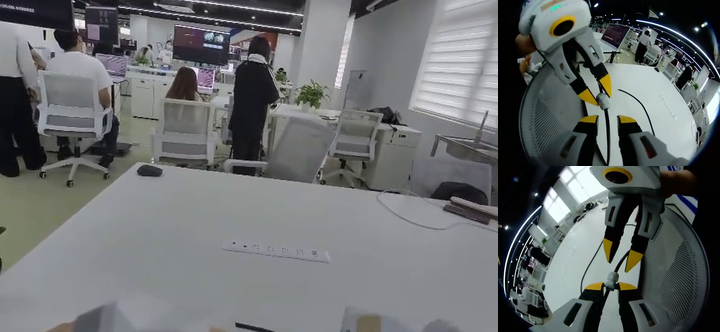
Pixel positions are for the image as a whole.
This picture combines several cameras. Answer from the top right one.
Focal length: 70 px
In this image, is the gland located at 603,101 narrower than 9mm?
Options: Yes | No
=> No
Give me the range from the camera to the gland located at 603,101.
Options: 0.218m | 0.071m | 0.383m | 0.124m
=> 0.124m
